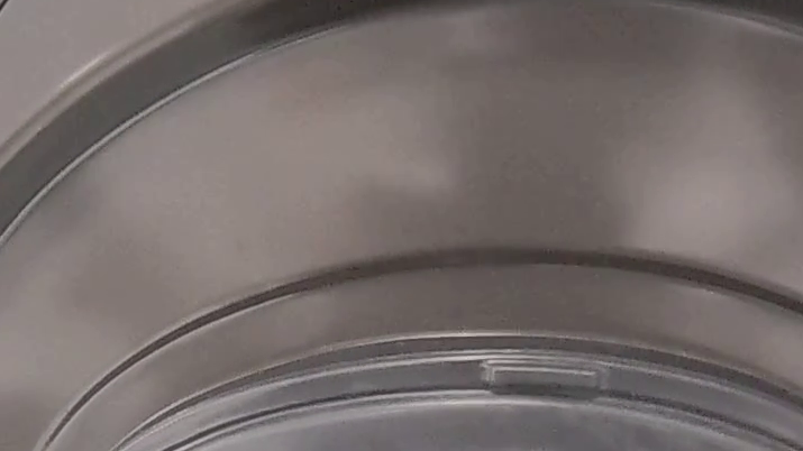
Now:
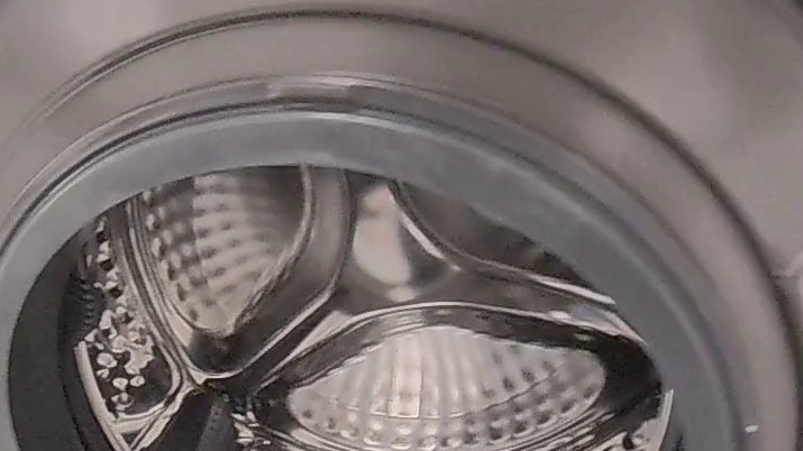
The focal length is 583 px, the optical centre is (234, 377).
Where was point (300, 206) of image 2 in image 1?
hidden
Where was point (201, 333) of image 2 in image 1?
out of view
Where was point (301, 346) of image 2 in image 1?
out of view
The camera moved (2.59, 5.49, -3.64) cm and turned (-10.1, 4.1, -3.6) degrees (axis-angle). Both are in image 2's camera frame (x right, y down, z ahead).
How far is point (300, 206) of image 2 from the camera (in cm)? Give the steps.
Same point in image 1: hidden, so can't triangulate
Depth by eye ≈ 45.6 cm
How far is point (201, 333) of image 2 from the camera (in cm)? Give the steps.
Same point in image 1: out of view, so can't triangulate
Depth by eye ≈ 56.8 cm
